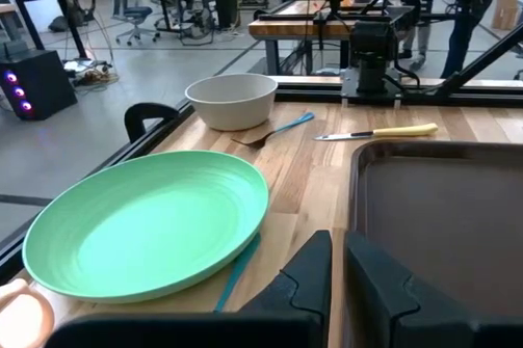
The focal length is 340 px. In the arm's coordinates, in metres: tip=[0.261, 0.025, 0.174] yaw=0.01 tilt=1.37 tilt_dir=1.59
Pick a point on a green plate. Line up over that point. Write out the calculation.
Green plate: at (152, 223)
Going straight down, the gripper lands: below the image
Gap right in the image ≈ -0.213 m
Gap up in the image ≈ 0.249 m
Image right, in the arm's axes = (cos(yaw), sin(yaw)) = (cos(0.01), sin(0.01)) = (1.000, 0.010)
Image up, in the arm's axes = (-sin(yaw), cos(yaw)) = (-0.010, 1.000)
Move = gap right × image right + gap up × image up = -0.213 × (1.000, 0.010) + 0.249 × (-0.010, 1.000) = (-0.215, 0.247) m
Goal = tip + move = (0.261, 0.025) + (-0.215, 0.247) = (0.046, 0.272) m
Length of the move = √((-0.215)² + 0.247²) = 0.327 m
Lined up before the move (within 0.02 m)? 0.327 ≥ 0.02, so no
